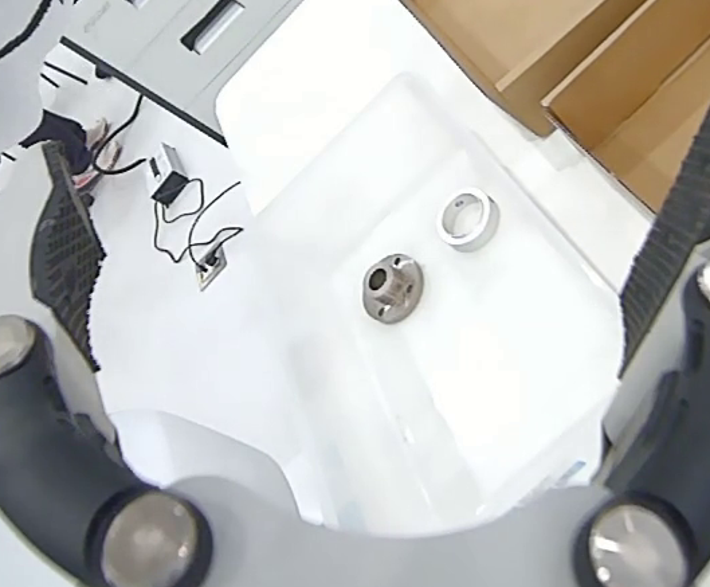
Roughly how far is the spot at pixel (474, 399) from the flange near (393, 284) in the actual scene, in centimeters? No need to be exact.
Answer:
11 cm
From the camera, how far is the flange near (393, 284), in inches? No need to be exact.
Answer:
20 in
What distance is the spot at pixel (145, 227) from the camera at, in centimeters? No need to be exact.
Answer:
255 cm
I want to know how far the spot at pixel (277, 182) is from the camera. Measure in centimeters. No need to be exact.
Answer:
70 cm
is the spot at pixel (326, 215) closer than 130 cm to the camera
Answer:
Yes
